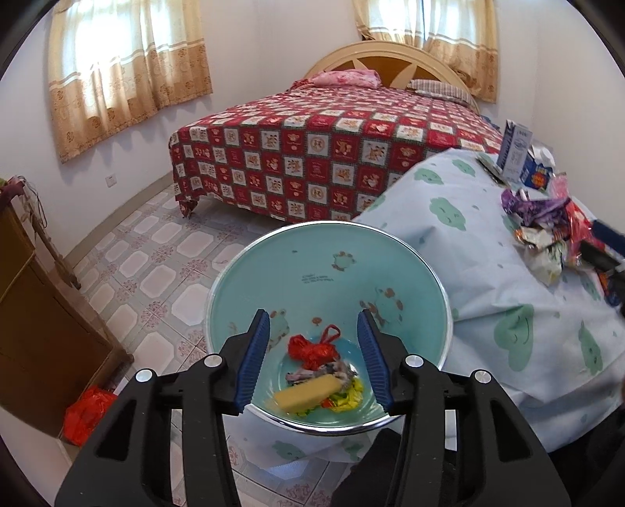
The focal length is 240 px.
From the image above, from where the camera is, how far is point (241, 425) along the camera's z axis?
1.004 feet

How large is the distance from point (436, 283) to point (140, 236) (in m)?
1.69

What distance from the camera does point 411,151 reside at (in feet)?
2.01

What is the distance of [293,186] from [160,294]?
31.08 inches

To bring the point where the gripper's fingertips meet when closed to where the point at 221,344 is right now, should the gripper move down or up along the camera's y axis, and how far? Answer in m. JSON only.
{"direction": "down", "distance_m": 0.042}

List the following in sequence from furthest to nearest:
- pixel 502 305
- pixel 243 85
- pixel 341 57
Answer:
pixel 243 85 → pixel 341 57 → pixel 502 305

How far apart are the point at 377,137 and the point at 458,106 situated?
1.47 metres

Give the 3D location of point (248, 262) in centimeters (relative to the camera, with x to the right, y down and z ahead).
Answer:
(-6.9, 0.6, 25.2)

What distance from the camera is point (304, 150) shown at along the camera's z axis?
30.68 inches

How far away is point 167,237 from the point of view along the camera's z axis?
1274 millimetres

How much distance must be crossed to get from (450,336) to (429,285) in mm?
65

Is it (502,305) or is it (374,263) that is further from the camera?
(374,263)

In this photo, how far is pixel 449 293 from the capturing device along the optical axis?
0.21 m

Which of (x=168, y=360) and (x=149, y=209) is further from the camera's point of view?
(x=149, y=209)

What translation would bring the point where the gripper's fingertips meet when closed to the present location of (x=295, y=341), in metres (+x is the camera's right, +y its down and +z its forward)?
(-0.028, 0.100, 0.237)

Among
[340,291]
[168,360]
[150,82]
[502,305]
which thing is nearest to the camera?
[502,305]

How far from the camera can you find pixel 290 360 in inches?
14.11

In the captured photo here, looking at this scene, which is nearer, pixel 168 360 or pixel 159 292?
pixel 168 360

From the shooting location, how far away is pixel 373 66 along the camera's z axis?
1.86 meters

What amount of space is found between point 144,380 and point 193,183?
1.36m

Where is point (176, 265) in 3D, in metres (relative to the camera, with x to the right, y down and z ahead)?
(-0.704, 0.043, 1.101)

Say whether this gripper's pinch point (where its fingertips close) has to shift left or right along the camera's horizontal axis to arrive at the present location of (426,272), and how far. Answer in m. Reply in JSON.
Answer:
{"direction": "right", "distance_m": 0.113}

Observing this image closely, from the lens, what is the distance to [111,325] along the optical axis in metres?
0.82

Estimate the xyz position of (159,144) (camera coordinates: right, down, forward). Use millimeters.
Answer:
(-1315, -964, 1600)

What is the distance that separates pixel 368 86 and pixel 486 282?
2192 millimetres

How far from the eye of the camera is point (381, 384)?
72 mm

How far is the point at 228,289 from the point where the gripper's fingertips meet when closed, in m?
0.13
